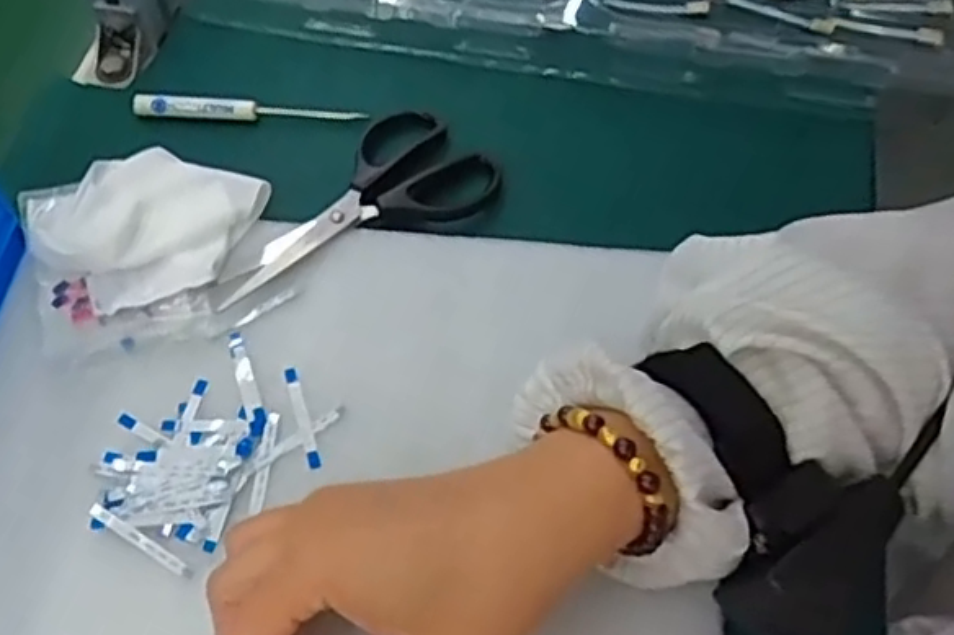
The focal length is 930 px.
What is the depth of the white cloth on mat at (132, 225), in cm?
45.8
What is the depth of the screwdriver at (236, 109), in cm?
51.7
